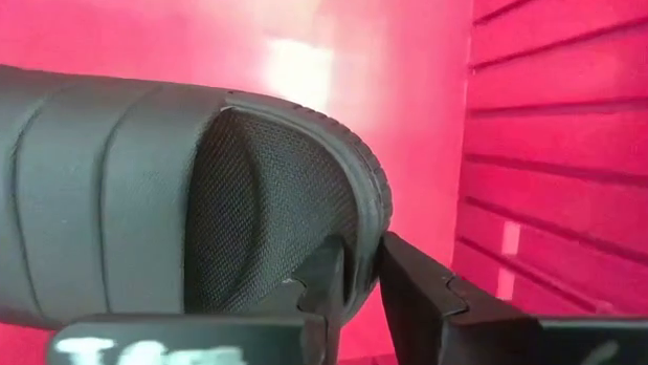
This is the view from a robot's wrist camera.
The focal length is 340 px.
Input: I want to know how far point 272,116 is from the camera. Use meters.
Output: 0.106
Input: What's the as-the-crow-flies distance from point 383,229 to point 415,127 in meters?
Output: 0.174
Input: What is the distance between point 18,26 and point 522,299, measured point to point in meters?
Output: 0.345
